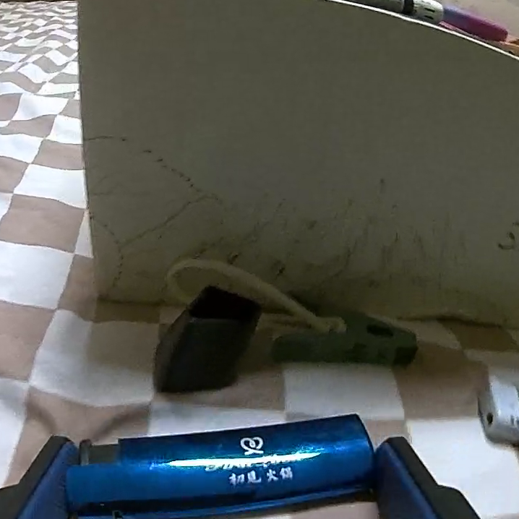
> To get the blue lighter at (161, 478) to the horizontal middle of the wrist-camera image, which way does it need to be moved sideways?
right
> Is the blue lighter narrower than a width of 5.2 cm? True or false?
true
